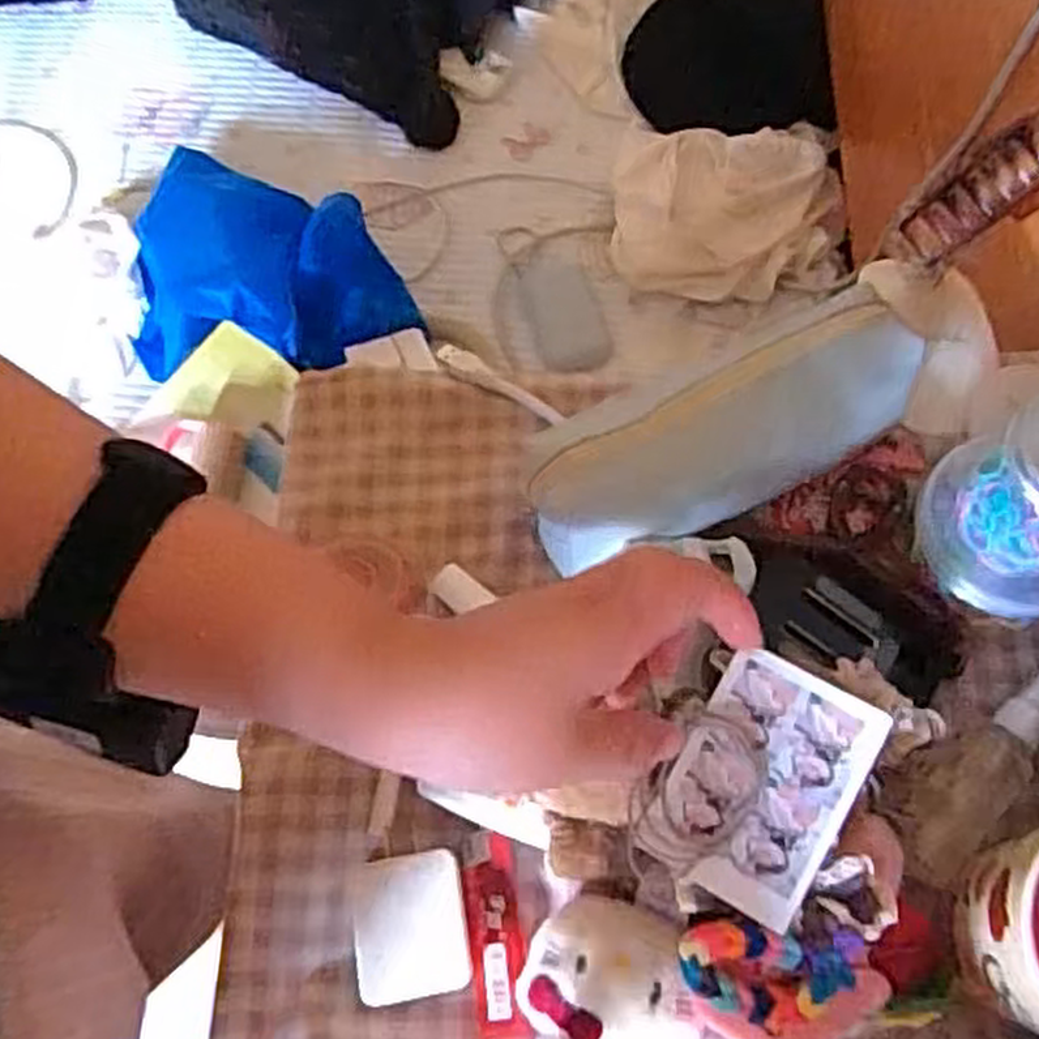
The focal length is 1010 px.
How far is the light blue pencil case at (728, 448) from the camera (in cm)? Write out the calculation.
Edge pixels: (534, 521), (924, 340)
Actual size ≈ 20.3 cm
Size in pixels = √((924 − 534)² + (521 − 340)²) = 430 px
Depth = focal length × actual size / size in pixels = 1010 × 20.3 / 430 = 47.7 cm
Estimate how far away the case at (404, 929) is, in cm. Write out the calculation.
Edge pixels: (411, 853), (411, 1002)
Actual size ≈ 6.3 cm
Size in pixels = 1002 − 853 = 149 px
Depth = focal length × actual size / size in pixels = 1010 × 6.3 / 149 = 42.7 cm
